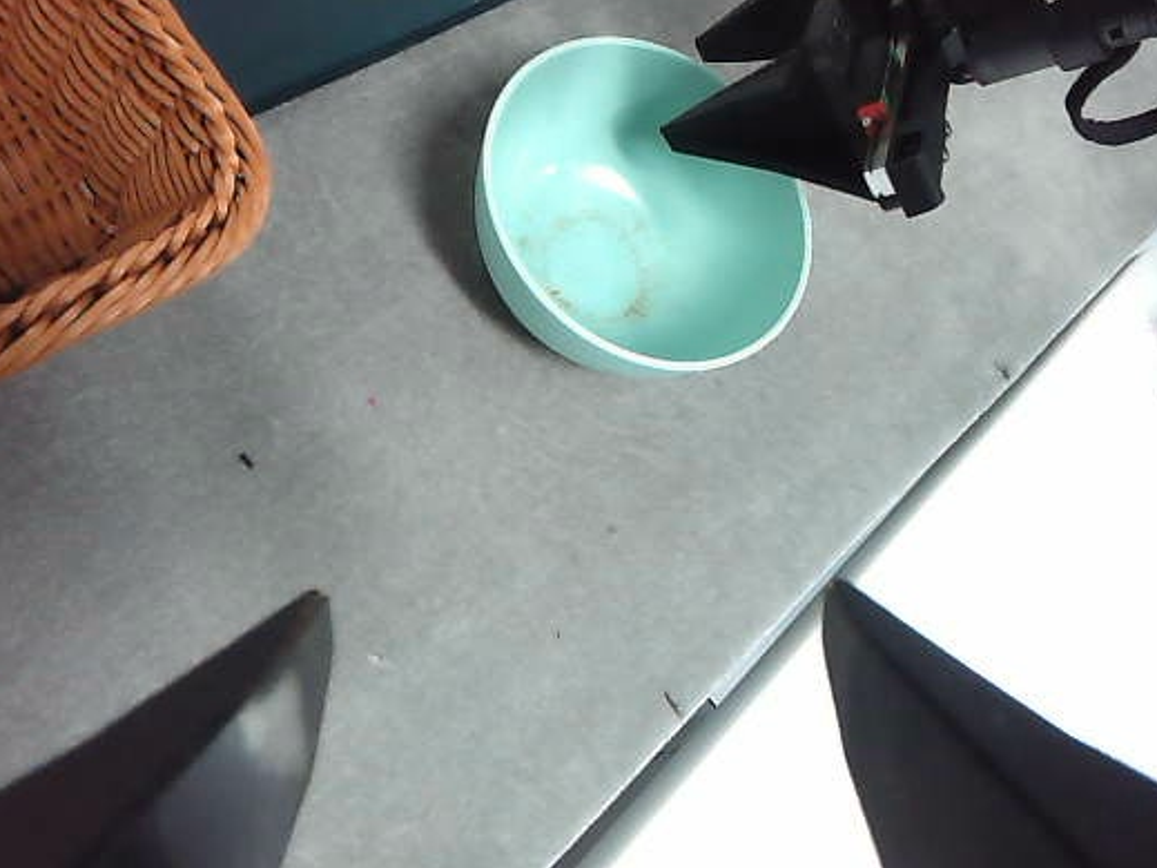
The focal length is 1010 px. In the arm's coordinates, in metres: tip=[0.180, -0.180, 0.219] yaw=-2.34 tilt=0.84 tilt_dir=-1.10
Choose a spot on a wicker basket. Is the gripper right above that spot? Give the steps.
Wicker basket: pixel (96, 157)
Where the gripper would land: (347, 743)
Offset right in the picture ≈ -0.092 m
Offset up in the picture ≈ 0.157 m
Picture right, in the arm's axes = (cos(yaw), sin(yaw)) = (cos(-2.34), sin(-2.34)) = (-0.696, -0.718)
Picture up, in the arm's axes = (-sin(yaw), cos(yaw)) = (0.718, -0.696)
Move = offset right × picture right + offset up × picture up = -0.092 × (-0.696, -0.718) + 0.157 × (0.718, -0.696) = (0.177, -0.043) m
Goal = tip + move = (0.180, -0.180) + (0.177, -0.043) = (0.357, -0.223) m
Length of the move = √(0.177² + (-0.043)²) = 0.182 m
Lined up (within 0.02 m)? 0.182 ≥ 0.02, so no
